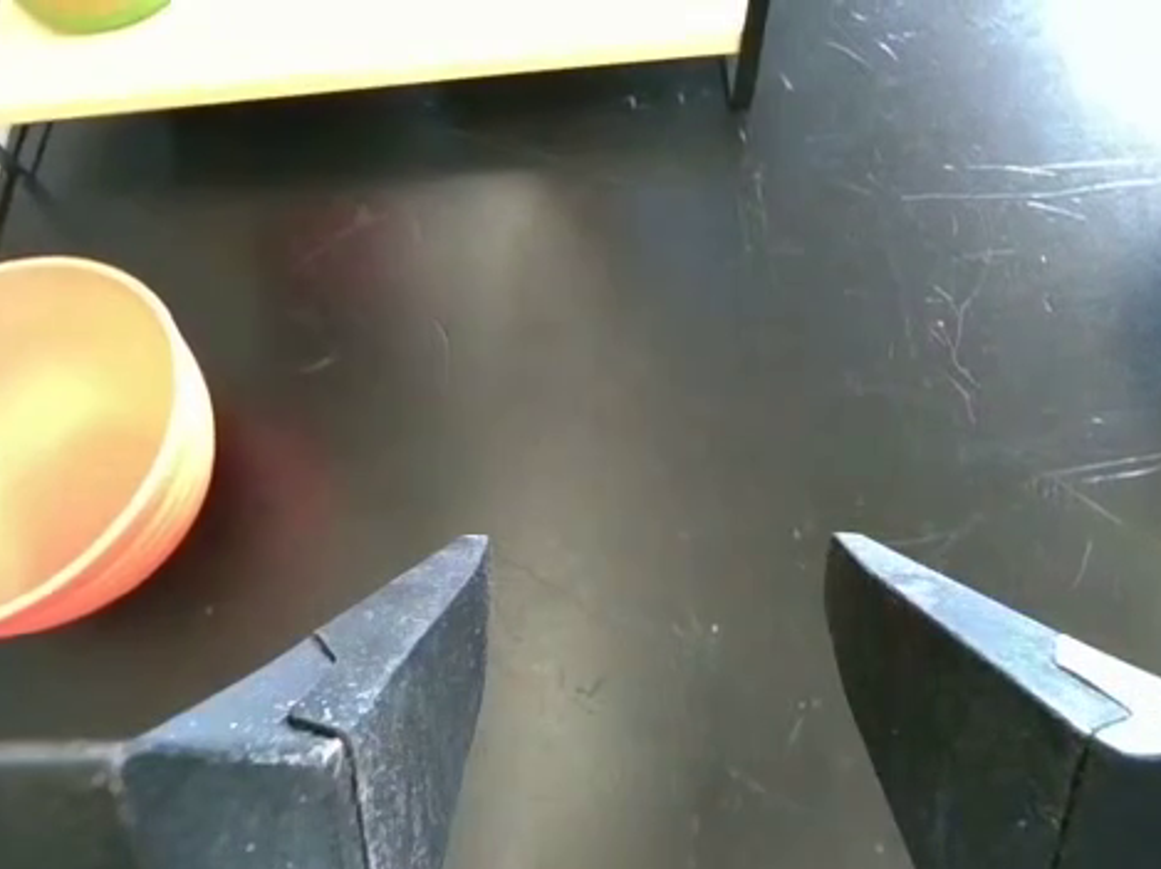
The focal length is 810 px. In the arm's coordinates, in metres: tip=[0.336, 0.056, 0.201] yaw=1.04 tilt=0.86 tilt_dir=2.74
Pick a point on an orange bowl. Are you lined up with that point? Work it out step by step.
Orange bowl: pixel (16, 434)
Spot straight below the gripper: (712, 760)
Offset right in the picture ≈ -0.287 m
Offset up in the picture ≈ 0.128 m
Picture right, in the arm's axes = (cos(yaw), sin(yaw)) = (cos(1.04), sin(1.04)) = (0.506, 0.862)
Picture up, in the arm's axes = (-sin(yaw), cos(yaw)) = (-0.862, 0.506)
Move = offset right × picture right + offset up × picture up = -0.287 × (0.506, 0.862) + 0.128 × (-0.862, 0.506) = (-0.256, -0.183) m
Target = tip + move = (0.336, 0.056) + (-0.256, -0.183) = (0.080, -0.127) m
Distance to move = √((-0.256)² + (-0.183)²) = 0.315 m
Lined up (within 0.02 m)? 0.315 ≥ 0.02, so no
